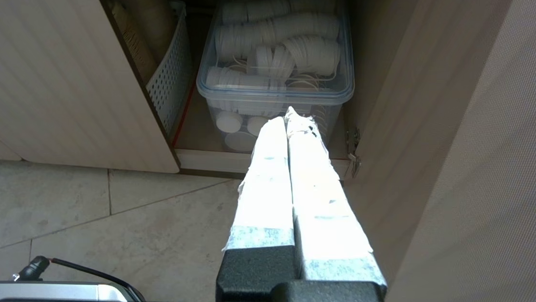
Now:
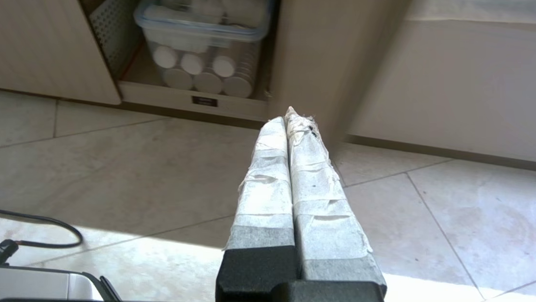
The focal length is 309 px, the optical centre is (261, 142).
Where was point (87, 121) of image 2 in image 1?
[143, 192]
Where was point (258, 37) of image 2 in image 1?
[343, 101]
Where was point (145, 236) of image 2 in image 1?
out of view
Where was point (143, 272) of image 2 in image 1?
out of view
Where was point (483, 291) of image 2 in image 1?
out of view
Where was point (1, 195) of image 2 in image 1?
hidden
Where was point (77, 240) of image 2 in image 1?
out of view
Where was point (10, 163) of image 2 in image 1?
[69, 251]
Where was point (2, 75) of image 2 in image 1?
[51, 153]
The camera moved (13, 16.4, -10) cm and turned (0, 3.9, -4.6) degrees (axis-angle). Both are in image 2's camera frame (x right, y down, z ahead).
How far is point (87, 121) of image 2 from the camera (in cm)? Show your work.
Match in image 1: (143, 192)
Lens distortion: small
Without the rotation = (143, 192) rotated by (0, -3.9, 4.6) degrees = (114, 183)
Shift in y = 183 - 121 = 62 px
Pixels from centre = 183 - 142 = 41 px
Depth = (focal length * move down - pixels from centre * move ahead) / shift = (309 * 16.4 - 41 * (-10)) / 62 = (5067.6 - (-410)) / 62 = 5477.6 / 62 = 88.3 cm
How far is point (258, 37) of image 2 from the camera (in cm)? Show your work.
Match in image 1: (343, 101)
Lens distortion: small
Without the rotation = (343, 101) rotated by (0, -3.9, 4.6) degrees = (324, 107)
Shift in y = 107 - 37 = 70 px
Pixels from centre = 107 - 142 = -35 px
Depth = (focal length * move down - pixels from centre * move ahead) / shift = (309 * 16.4 - (-35) * (-10)) / 70 = (5067.6 - 350) / 70 = 4717.6 / 70 = 67.4 cm
